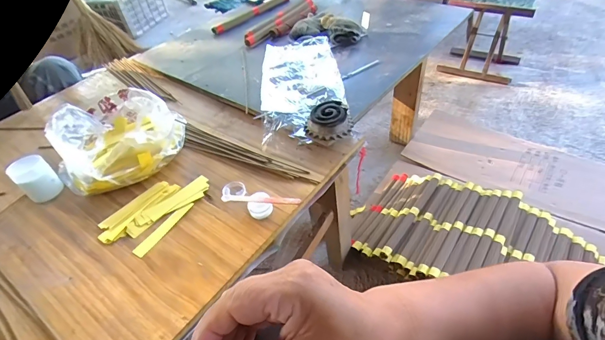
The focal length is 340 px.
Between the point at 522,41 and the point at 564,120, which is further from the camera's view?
the point at 522,41

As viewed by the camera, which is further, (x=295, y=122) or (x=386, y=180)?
(x=386, y=180)

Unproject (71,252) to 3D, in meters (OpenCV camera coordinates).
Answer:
(-0.348, 0.125, 0.515)

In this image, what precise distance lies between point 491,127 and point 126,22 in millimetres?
2229

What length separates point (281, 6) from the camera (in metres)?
1.149

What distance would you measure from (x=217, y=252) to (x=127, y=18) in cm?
229.0

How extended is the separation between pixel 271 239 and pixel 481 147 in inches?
36.38

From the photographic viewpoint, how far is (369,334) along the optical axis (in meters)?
0.183

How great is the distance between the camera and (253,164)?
0.610m

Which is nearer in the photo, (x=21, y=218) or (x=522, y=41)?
(x=21, y=218)

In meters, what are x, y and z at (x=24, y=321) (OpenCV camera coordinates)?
(-0.358, 0.195, 0.439)

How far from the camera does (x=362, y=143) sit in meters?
0.644

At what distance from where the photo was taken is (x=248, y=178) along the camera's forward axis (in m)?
0.590

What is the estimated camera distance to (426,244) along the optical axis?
821 mm

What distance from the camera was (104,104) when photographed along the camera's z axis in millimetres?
707

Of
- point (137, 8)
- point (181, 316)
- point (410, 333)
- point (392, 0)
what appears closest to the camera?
point (410, 333)

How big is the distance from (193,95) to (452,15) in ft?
2.349

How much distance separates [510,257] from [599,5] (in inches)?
73.07

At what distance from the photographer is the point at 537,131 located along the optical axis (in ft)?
3.908

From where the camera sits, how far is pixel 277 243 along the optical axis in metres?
0.524

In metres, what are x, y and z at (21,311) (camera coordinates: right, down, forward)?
(-0.370, 0.186, 0.450)

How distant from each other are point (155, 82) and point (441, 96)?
1086 millimetres

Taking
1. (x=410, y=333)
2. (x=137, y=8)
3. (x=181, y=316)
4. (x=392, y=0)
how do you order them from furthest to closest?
(x=137, y=8), (x=392, y=0), (x=181, y=316), (x=410, y=333)
